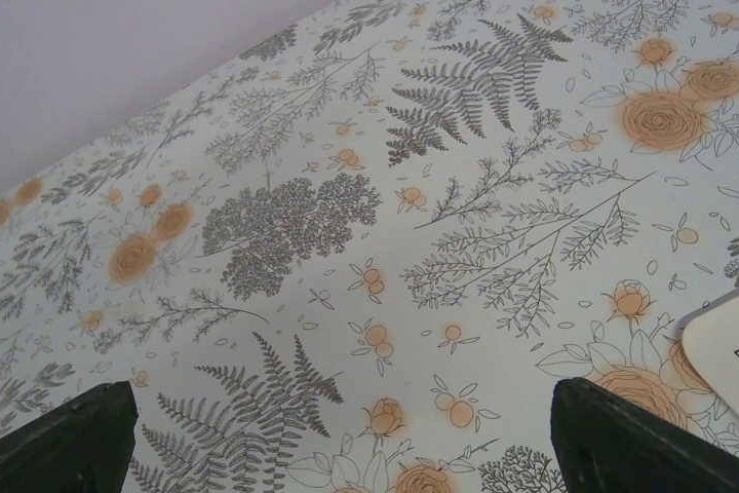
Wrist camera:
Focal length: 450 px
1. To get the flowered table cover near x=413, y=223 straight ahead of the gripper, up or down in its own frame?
Down.
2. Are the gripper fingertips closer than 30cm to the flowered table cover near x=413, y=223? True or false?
True.
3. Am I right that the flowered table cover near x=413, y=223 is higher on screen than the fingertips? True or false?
True.
